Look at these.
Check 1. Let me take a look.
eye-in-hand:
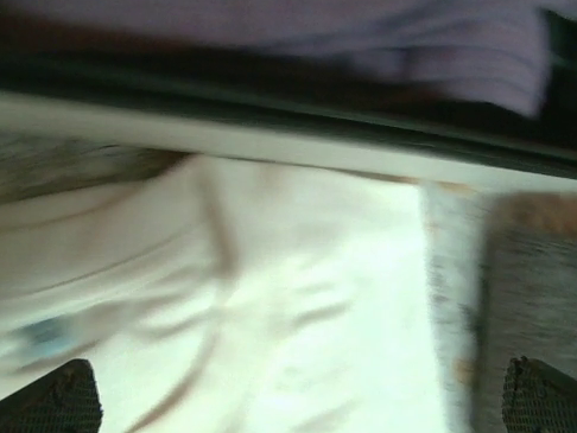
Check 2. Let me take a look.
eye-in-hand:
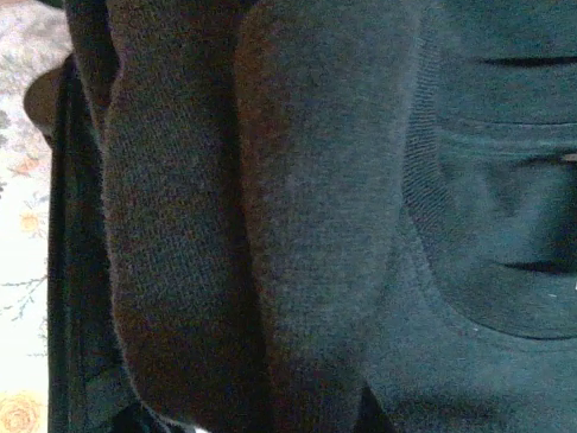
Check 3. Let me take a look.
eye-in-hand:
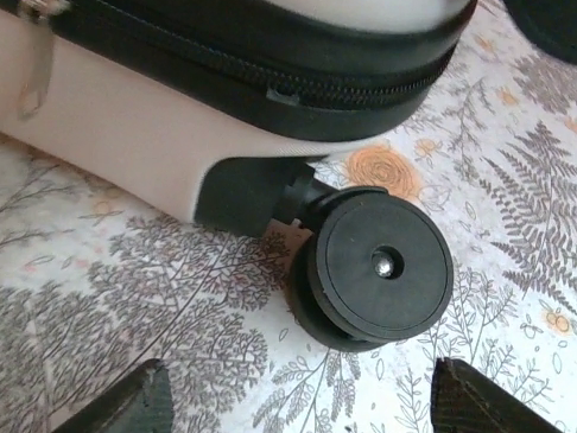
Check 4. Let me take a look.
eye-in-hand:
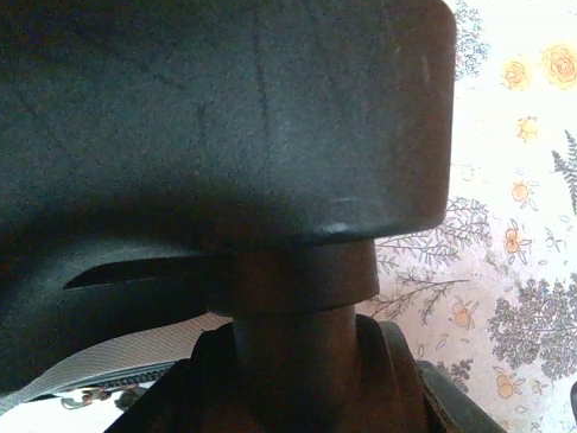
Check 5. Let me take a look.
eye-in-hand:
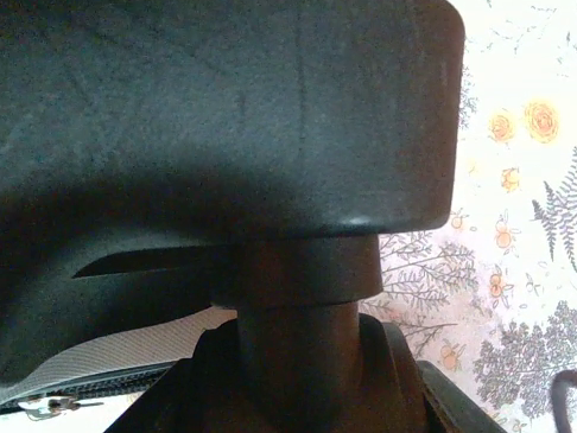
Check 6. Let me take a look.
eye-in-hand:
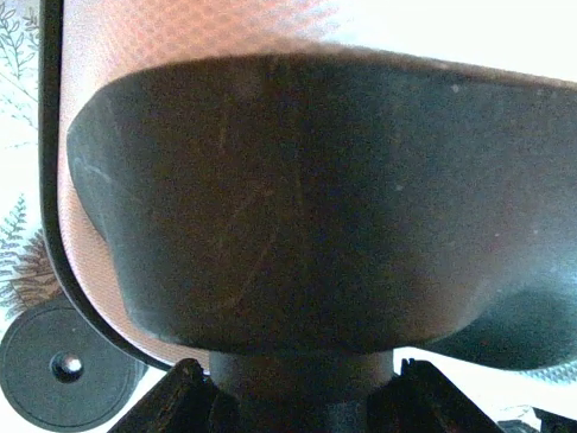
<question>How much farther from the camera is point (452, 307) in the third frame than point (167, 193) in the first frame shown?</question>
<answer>32 mm</answer>
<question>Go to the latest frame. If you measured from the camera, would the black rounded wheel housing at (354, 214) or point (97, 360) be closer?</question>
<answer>The black rounded wheel housing at (354, 214)</answer>
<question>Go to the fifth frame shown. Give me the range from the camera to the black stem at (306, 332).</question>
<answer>72 mm</answer>
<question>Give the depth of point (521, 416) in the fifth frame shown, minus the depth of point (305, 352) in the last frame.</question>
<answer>265 mm</answer>
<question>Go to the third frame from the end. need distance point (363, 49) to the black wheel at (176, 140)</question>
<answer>27 mm</answer>
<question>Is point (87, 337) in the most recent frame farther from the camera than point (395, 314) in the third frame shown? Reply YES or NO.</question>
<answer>YES</answer>
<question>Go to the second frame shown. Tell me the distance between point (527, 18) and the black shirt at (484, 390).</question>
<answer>114 mm</answer>
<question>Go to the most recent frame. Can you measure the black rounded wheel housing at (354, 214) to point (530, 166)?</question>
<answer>26 mm</answer>
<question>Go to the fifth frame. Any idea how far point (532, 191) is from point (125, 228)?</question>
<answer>345 mm</answer>
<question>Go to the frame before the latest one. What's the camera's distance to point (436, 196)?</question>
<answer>70 mm</answer>
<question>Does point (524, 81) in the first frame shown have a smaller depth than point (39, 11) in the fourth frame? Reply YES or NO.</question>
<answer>NO</answer>
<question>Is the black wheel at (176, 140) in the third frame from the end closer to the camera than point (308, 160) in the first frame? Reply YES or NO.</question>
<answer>YES</answer>
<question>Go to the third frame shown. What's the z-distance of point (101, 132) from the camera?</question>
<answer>162 mm</answer>
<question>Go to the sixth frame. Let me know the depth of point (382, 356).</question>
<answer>70 mm</answer>
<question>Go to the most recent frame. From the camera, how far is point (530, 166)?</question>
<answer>61 mm</answer>
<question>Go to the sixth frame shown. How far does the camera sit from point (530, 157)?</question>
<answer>61 mm</answer>
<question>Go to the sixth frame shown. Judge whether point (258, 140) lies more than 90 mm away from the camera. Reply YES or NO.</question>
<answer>NO</answer>
